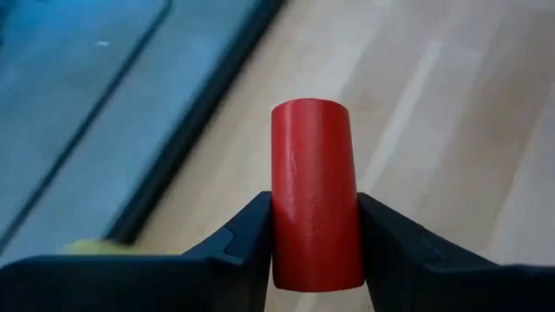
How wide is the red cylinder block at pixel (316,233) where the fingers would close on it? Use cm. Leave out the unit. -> 2.7
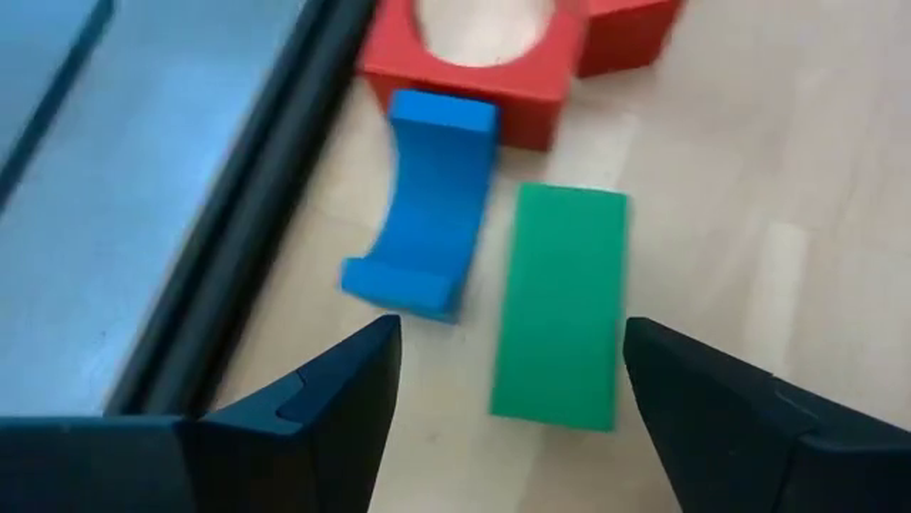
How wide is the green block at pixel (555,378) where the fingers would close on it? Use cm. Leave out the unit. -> 2.6
